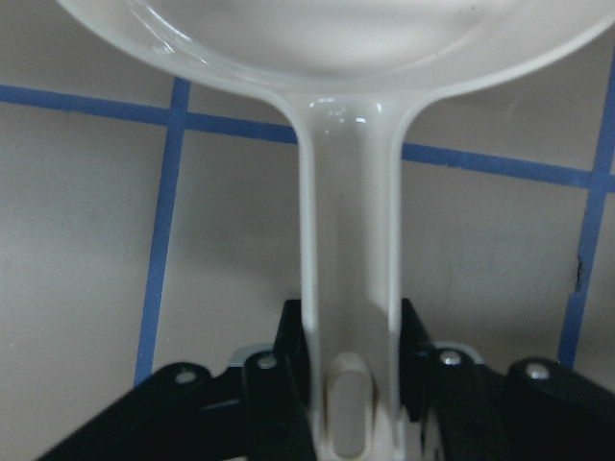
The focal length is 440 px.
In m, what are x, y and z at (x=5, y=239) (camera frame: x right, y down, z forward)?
(-0.185, 0.006, 0.267)

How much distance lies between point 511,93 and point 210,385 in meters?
0.234

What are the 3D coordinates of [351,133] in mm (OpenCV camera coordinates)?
(13, -32, 148)

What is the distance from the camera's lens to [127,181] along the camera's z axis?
266 mm

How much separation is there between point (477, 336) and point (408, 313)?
136 millimetres

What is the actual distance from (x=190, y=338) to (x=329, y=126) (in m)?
0.167

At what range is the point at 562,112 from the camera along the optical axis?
25.3 centimetres

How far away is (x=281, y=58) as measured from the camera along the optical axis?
0.179 m

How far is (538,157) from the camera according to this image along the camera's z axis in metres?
0.253

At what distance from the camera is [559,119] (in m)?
0.253

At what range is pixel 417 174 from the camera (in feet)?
0.829

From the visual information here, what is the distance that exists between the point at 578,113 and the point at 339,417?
221mm

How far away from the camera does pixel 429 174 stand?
0.253 m

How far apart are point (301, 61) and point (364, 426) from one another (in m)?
0.137

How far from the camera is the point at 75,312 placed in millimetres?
262

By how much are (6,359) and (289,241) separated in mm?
184

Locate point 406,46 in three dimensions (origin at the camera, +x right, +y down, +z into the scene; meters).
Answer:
(0.038, -0.073, 0.177)

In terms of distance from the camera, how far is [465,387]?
0.095 meters
